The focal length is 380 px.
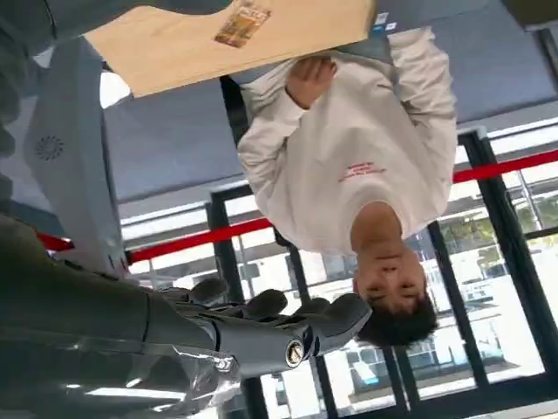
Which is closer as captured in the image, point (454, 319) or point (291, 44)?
point (291, 44)

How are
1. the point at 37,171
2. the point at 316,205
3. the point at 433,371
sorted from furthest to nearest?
the point at 433,371 > the point at 37,171 > the point at 316,205

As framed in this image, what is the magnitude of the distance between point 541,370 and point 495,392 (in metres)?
0.430

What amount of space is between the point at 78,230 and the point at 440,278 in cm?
298.5

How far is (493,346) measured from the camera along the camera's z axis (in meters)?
3.156

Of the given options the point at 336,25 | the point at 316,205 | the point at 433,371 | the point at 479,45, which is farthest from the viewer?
the point at 433,371

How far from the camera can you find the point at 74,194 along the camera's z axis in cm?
120.1

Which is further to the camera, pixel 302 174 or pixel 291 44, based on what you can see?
pixel 302 174

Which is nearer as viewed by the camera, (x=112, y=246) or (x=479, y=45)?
(x=112, y=246)

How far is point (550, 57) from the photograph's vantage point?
1.562 m

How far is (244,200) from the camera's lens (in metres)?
3.671

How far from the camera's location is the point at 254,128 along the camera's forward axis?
1016mm

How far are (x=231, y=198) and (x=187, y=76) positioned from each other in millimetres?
3051

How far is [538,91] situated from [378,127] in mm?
3059

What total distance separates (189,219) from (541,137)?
10.996 feet

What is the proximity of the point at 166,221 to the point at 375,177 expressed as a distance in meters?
3.095

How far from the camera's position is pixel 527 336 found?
10.381 ft

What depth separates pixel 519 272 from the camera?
10.699ft

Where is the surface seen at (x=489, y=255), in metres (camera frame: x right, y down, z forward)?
(1.834, 0.401, 3.327)

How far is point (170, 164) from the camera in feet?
9.418

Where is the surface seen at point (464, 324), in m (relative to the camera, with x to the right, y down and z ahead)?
(1.558, 0.968, 3.200)

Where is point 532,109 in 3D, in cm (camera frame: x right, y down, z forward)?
(224.9, -88.8, 340.0)

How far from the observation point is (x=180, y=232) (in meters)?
3.666
